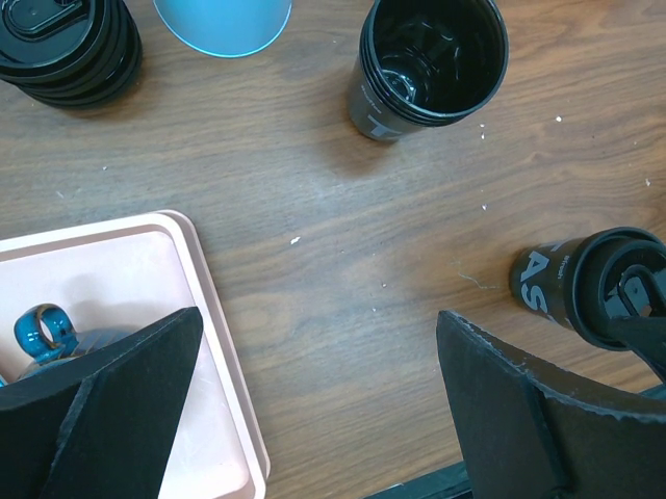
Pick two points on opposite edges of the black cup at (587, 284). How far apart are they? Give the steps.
Real size ≈ 7.2 cm
Edges: (587, 238), (587, 340)
Apparent size = 340 - 238 = 102 px
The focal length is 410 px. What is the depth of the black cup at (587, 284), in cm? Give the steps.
Depth = focal length · real size / apparent size = 410 · 7.2 / 102 = 28.9 cm
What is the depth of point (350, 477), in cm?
34.3
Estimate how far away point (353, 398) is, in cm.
34.3
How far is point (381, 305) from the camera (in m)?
0.348
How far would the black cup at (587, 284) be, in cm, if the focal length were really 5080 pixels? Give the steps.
Depth = focal length · real size / apparent size = 5080 · 7.2 / 102 = 358.6 cm
